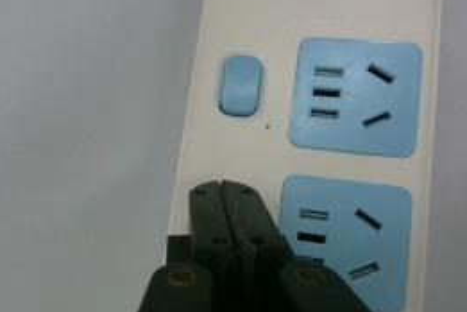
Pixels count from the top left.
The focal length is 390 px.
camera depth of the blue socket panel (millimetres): 105
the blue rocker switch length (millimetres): 19
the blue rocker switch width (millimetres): 12
